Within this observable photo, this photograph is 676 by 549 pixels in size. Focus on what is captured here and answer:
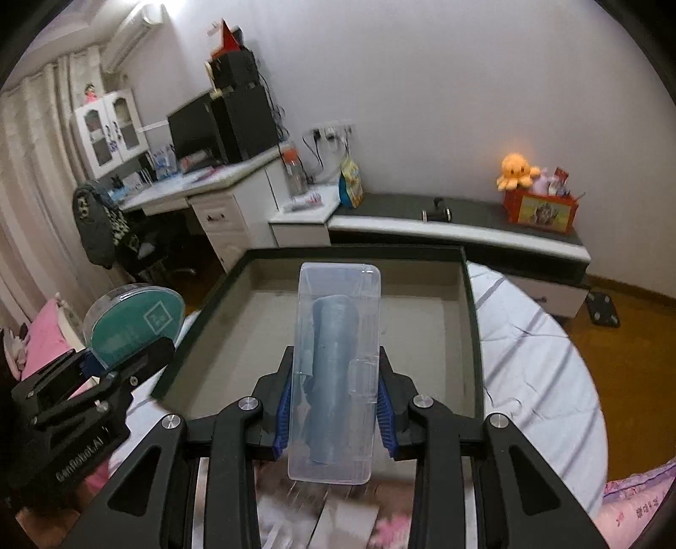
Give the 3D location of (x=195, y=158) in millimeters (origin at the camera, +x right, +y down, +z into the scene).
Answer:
(-965, -921, 1477)

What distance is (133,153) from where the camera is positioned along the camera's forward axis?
4.922 feet

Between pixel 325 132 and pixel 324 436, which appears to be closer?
pixel 324 436

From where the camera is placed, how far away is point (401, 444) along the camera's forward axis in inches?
2.49

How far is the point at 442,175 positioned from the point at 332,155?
0.560 meters

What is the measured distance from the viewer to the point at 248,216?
1073 mm

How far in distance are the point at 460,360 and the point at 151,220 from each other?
1885 mm

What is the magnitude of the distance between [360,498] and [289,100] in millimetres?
1487

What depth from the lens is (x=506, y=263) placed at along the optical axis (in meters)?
0.861

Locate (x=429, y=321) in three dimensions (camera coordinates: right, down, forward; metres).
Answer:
(0.102, 0.034, 0.265)

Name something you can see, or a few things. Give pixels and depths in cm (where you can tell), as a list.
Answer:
- bed (536, 363): 19.4 cm
- clear case (335, 367)

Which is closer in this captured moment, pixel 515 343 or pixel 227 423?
pixel 227 423

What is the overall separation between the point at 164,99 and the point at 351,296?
2.208 metres

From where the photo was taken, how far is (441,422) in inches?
2.54

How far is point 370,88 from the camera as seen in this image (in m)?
0.915

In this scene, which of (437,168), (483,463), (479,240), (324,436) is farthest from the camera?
(437,168)

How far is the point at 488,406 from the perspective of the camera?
18.3 centimetres

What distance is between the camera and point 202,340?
0.264m
